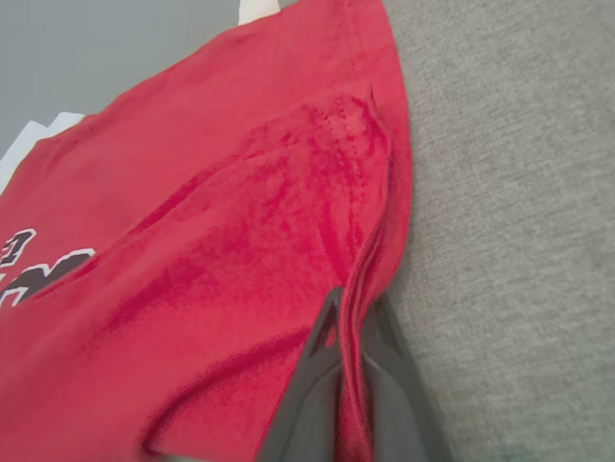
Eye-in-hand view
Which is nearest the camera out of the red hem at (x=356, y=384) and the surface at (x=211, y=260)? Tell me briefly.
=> Closer: the red hem at (x=356, y=384)
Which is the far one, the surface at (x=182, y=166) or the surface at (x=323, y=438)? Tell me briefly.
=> The surface at (x=182, y=166), by depth.
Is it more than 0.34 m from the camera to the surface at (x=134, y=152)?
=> no
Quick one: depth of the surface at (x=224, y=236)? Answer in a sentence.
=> It's about 0.120 m away.
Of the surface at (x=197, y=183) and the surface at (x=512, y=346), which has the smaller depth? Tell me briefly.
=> The surface at (x=512, y=346), by the look of it.
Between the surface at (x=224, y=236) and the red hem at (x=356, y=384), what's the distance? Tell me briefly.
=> Around 0.065 m.
